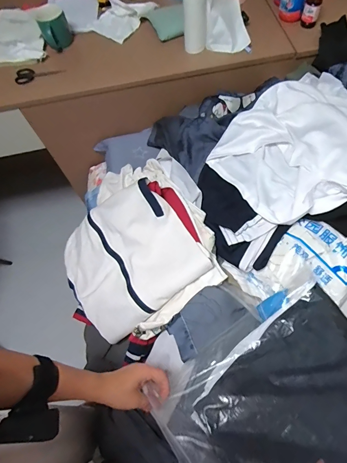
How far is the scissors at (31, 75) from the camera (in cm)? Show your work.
Opposite edges: (17, 84), (63, 70)
Real span parallel to the image plane ≈ 14.1 cm
Span in the image = √((63 - 17)² + (84 - 70)²) = 48 px
Focal length ≈ 300 px
Depth = focal length × real span / span in the image = 300 × 14.1 / 48 = 88.1 cm
